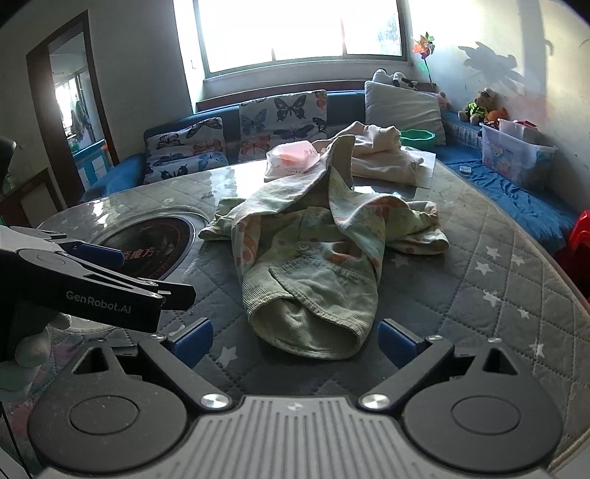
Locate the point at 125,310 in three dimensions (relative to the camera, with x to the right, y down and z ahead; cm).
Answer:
(-9.5, 3.1, 12.8)

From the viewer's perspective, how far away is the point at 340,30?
2079mm

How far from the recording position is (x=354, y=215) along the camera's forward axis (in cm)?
28.9

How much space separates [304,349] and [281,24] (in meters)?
3.026

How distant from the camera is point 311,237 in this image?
1.046ft

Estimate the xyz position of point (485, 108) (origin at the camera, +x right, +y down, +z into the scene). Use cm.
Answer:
(129.9, -100.4, 134.2)

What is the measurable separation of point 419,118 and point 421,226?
5.889 feet

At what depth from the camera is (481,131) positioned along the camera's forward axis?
4.221 ft

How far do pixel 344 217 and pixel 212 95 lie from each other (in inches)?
103.16

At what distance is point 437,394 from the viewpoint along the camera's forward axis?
0.175ft

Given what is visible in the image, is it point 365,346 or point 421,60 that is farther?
point 421,60

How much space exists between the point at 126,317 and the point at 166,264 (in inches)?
9.51

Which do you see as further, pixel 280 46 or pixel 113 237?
pixel 280 46

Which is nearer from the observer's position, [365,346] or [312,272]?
[365,346]

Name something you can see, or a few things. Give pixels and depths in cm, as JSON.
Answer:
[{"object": "cushioned bench", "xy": [257, 125], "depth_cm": 175.3}]

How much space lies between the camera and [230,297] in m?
0.282

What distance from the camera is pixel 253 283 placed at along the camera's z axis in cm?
24.3

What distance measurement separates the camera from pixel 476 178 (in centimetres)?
112.7
